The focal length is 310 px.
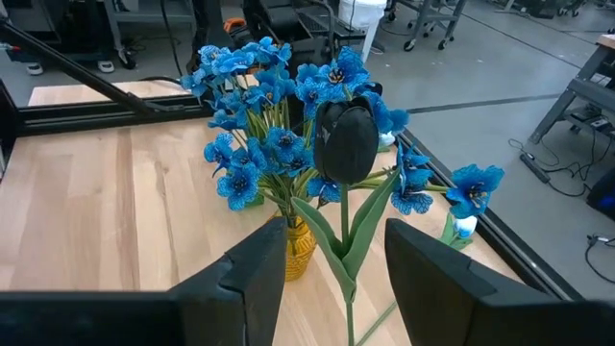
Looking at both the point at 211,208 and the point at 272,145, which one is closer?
the point at 272,145

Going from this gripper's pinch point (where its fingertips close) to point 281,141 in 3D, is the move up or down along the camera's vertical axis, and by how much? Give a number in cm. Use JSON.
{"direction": "up", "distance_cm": 4.7}

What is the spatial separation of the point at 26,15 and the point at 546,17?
7.097 metres

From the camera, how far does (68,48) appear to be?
2.266 meters

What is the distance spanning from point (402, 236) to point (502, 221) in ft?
6.640

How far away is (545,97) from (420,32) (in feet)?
5.524

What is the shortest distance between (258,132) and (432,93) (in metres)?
2.997

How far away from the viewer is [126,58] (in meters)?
2.385

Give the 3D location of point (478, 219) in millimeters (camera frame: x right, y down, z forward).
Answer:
(301, 81, 550)

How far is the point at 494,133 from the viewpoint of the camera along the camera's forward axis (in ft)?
8.345

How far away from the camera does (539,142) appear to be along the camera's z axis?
8.245 feet

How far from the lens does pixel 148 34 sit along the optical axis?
2.857 m

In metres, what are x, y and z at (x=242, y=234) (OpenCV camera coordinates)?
(-0.103, 0.092, 0.478)

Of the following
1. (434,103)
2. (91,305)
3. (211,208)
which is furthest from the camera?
(434,103)

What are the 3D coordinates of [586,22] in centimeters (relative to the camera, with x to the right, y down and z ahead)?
(482.6, -264.4, 535.5)

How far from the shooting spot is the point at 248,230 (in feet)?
1.586

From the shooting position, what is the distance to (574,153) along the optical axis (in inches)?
96.46

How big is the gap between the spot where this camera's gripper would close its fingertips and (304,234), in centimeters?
28.1

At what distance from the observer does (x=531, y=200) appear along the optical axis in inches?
78.89

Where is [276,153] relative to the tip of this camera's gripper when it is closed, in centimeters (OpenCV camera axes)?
(-3.8, -3.6, 15.1)

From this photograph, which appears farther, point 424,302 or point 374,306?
point 374,306

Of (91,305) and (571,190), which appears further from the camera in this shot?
(571,190)

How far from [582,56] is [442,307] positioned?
6.134 m

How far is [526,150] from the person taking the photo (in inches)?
94.92

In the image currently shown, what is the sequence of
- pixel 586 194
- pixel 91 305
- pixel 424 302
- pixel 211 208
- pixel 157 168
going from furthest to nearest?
1. pixel 586 194
2. pixel 157 168
3. pixel 211 208
4. pixel 424 302
5. pixel 91 305

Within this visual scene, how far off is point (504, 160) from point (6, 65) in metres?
3.655

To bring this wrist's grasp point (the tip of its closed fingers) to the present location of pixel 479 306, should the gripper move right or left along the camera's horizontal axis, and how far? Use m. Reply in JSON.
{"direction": "right", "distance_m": 0.021}
